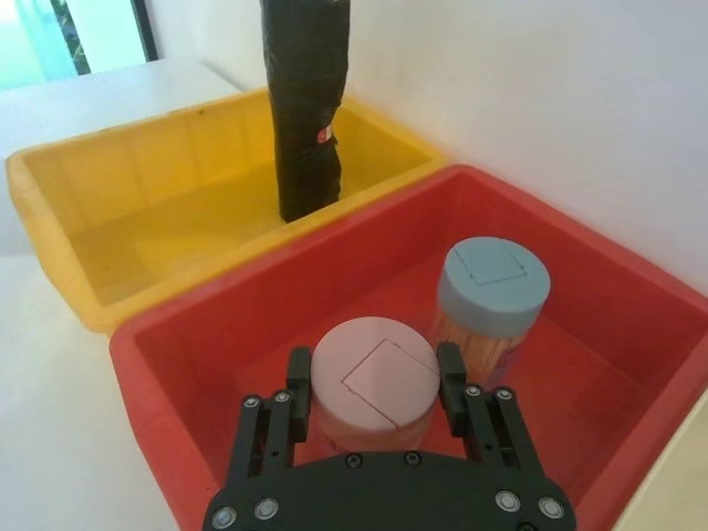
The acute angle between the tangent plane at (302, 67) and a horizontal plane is 86 degrees.
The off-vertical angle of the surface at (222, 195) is 88 degrees.
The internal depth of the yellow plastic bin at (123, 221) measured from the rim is 0.07m.
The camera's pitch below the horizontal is 45 degrees.
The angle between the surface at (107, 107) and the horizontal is 0 degrees.
